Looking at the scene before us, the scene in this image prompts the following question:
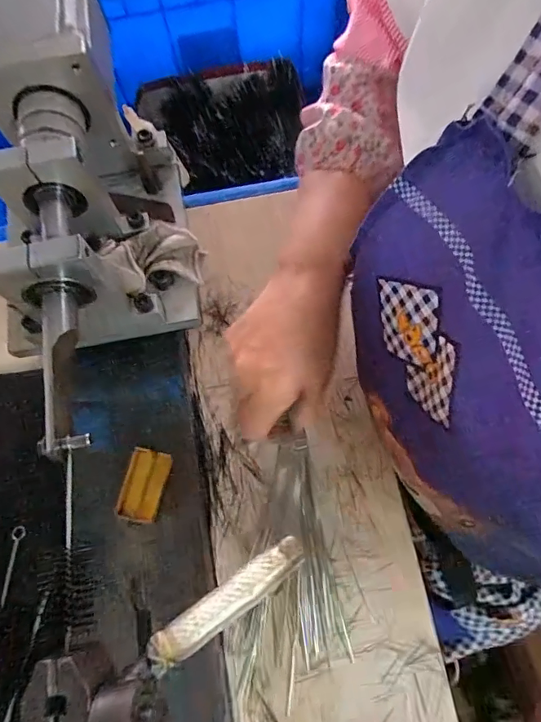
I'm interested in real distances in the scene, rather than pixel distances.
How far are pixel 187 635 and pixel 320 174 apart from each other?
0.290m

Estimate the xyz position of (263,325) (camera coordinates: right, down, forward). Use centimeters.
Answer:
(-0.4, -2.3, 30.3)

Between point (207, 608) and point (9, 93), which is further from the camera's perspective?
point (9, 93)

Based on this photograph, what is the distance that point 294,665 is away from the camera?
34.1 cm

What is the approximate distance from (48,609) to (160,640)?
0.166m

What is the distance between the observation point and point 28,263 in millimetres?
246

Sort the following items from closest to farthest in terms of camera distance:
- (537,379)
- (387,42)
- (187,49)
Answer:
(537,379) < (387,42) < (187,49)

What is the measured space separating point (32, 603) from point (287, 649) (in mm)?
197

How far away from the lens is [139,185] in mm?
381

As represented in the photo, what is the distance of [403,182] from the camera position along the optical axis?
8.38 inches

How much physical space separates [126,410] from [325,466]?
0.179 m

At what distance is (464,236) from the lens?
19.8 cm

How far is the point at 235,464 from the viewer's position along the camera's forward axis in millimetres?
391

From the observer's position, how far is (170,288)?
35.1 centimetres

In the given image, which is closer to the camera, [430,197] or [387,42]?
[430,197]

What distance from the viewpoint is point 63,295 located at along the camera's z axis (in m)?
0.272

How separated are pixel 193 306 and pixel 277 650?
27.1 cm

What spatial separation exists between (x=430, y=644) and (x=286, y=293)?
286 millimetres

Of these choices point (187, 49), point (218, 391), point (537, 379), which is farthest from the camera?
point (187, 49)

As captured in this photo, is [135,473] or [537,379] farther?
[135,473]

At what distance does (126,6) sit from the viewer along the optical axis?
71.4 centimetres

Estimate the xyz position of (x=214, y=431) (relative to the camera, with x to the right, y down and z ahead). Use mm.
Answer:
(-50, 63, 398)

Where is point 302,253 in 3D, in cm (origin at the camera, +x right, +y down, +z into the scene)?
(2.1, -7.2, 30.5)
